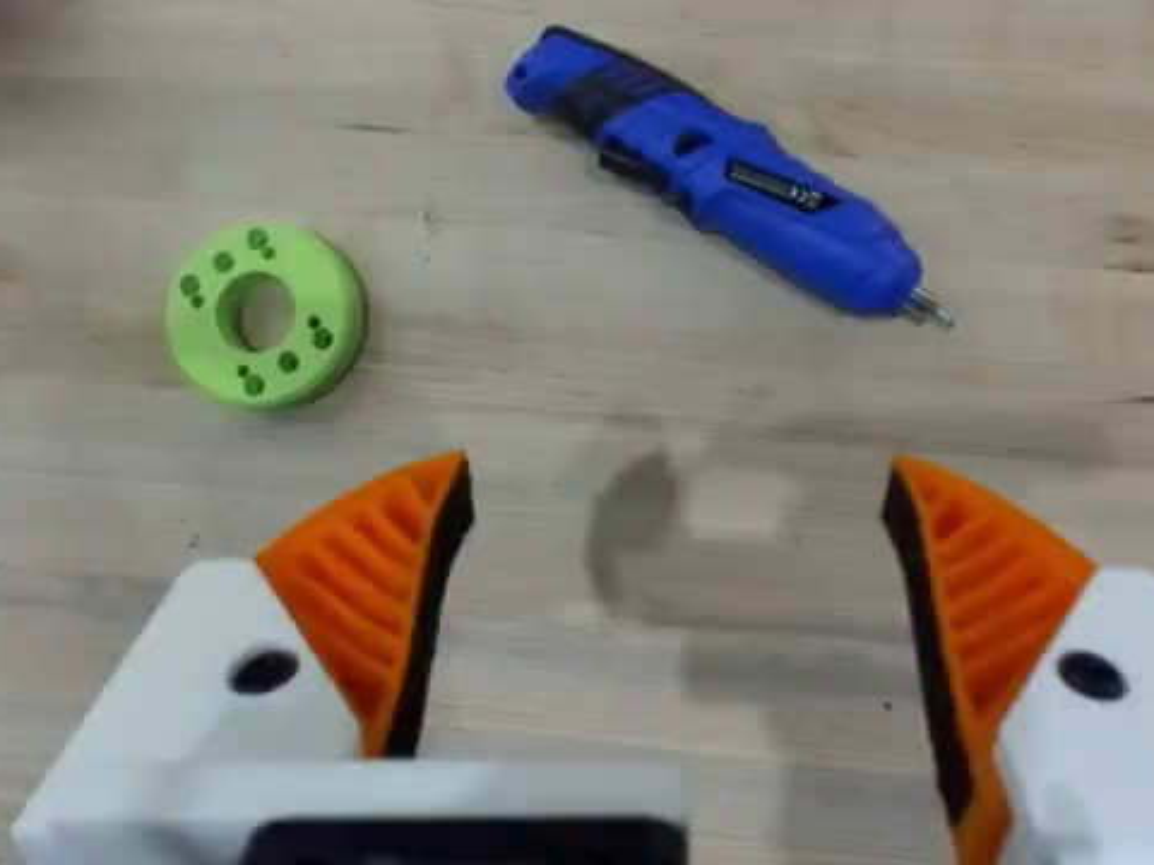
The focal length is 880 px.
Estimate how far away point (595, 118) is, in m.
0.387
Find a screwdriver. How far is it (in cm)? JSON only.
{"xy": [712, 176], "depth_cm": 37.2}
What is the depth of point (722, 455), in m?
0.413
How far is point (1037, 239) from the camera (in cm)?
41.2
